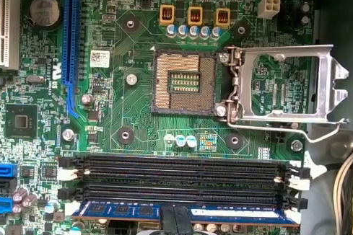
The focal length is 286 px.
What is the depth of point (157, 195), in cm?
19.2
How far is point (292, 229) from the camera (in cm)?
20.0
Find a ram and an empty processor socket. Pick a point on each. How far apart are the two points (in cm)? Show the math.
Ram: pixel (116, 209), depth ≈ 18.5 cm
Empty processor socket: pixel (183, 81), depth ≈ 19.3 cm
Gap across the image ≈ 9.5 cm
Depth gap = 19.3 - 18.5 = 0.8 cm
Total distance = √(gap across the image² + depth gap²) = √(9.5² + 0.8²) = 9.5 cm
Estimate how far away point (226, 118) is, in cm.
19.5
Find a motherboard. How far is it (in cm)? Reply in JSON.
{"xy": [130, 117], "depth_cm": 19.5}
